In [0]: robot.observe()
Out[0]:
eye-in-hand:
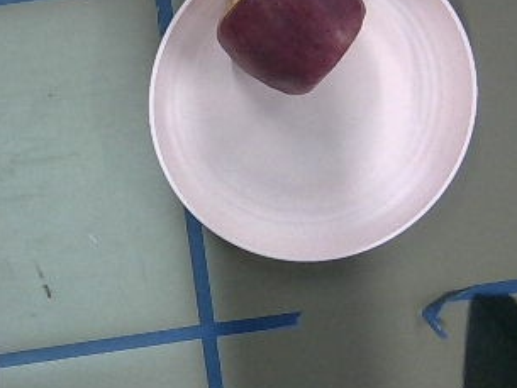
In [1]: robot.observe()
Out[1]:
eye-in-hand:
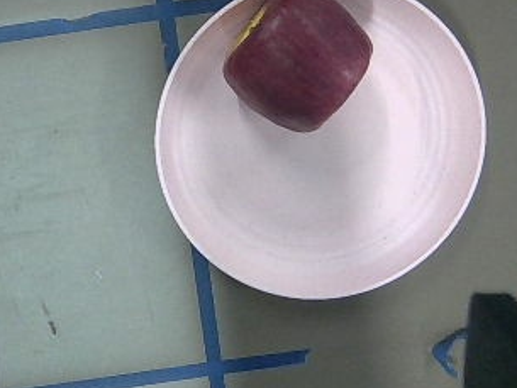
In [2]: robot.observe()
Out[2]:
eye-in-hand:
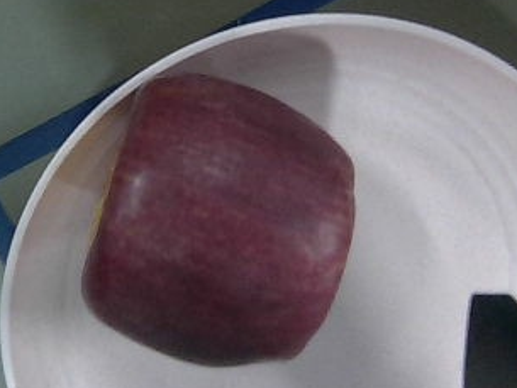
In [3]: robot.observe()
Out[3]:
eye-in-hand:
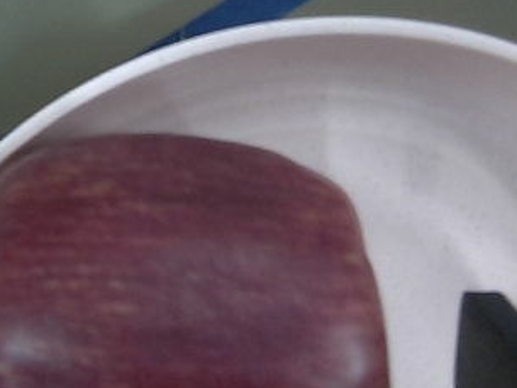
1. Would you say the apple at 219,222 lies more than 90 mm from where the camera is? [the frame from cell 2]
yes
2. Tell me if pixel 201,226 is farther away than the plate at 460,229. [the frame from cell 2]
no
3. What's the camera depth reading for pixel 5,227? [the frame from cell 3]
Around 116 mm.
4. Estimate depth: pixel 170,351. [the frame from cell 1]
I'd estimate 527 mm.
